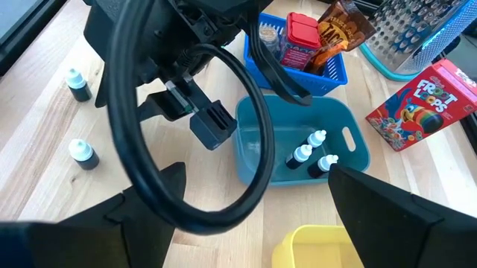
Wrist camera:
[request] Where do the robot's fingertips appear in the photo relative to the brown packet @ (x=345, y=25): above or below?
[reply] Below
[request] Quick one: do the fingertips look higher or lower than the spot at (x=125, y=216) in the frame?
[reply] Higher
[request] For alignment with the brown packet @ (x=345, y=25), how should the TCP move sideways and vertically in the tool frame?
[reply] Right by 140 millimetres and up by 77 millimetres
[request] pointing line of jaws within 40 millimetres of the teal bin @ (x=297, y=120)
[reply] No
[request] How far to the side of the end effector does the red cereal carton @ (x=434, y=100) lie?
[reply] Right by 242 millimetres
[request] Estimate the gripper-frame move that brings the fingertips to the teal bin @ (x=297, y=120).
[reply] Right by 71 millimetres, down by 46 millimetres and forward by 223 millimetres
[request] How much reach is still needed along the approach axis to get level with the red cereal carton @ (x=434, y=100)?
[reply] 206 millimetres
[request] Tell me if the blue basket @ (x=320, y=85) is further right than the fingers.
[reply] Yes
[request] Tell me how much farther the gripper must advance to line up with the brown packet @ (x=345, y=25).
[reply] 270 millimetres
